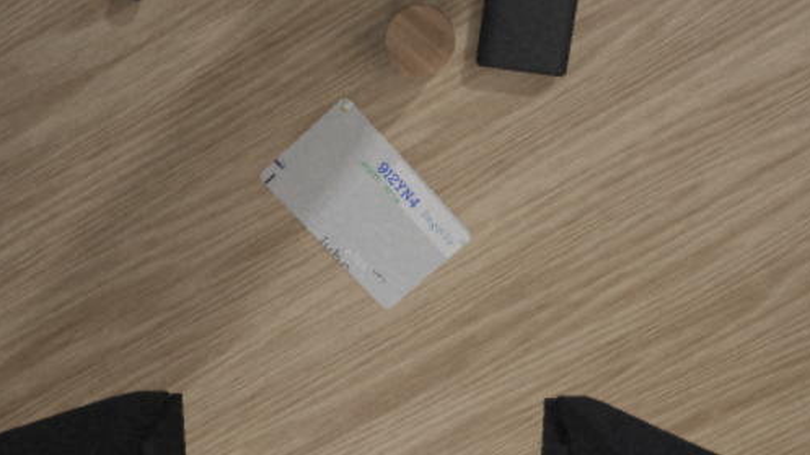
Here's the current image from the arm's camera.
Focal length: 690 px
Say whether the arm needs to shift left or right to align with the plug. Return JSON.
=> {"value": "right"}
How far to the left or right of where the gripper is pointing is the cylinder located at (419, 39) in m? Return JSON. Count right as positive.
=> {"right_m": 0.009}
Estimate how far the point at (310, 154) sits to the left or right of the gripper tips. Report lengths in m. Return JSON. Use signs: + is right.
=> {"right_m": -0.040}
How far do the arm's fingertips sit from the card in m? Return JSON.
=> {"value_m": 0.193}
Which side of the fingers is the point at (577, 385) on, and how far over in m? Return JSON. Count right as positive.
=> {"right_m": 0.084}
